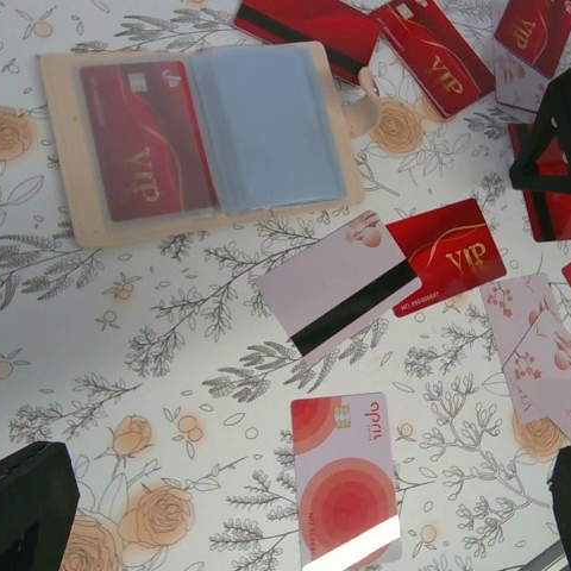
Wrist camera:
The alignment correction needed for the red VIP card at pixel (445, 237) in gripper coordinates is 81 millimetres to the right and 36 millimetres down.
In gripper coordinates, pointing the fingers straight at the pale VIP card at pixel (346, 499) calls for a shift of 18 millimetres to the right and 141 millimetres down.
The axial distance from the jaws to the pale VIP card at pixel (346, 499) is 122 millimetres.
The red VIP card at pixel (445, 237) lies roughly 246 millimetres from the fingertips.
